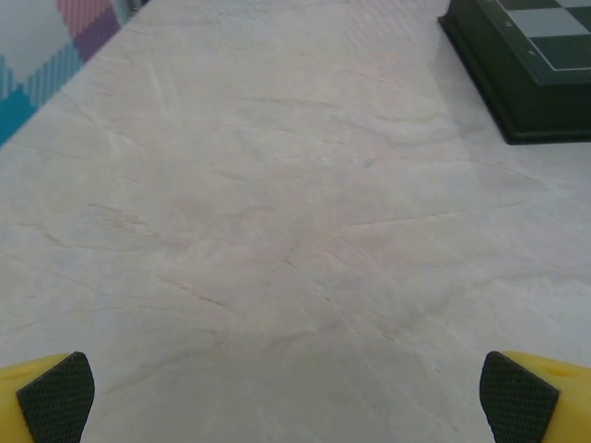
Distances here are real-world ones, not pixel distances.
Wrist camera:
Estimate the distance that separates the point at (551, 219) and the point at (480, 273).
The distance is about 5.8 cm.
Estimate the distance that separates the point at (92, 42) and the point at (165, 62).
The distance is about 15.8 cm.
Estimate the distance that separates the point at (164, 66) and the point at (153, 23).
The distance is about 8.8 cm.
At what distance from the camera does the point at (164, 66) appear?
Depth: 33.5 cm.
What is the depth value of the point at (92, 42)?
Roughly 43.1 cm from the viewpoint.
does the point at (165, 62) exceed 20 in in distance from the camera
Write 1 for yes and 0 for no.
0
